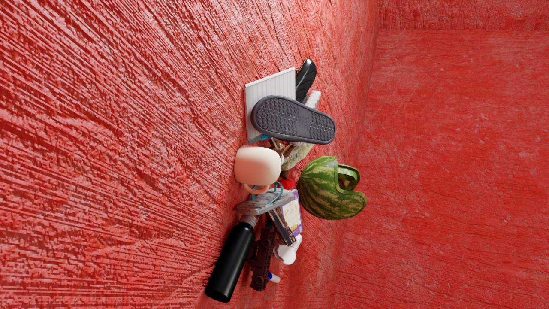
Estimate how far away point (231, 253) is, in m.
0.91
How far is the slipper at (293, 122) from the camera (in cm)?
105.2
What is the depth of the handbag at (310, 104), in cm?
126.8
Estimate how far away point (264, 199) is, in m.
1.04
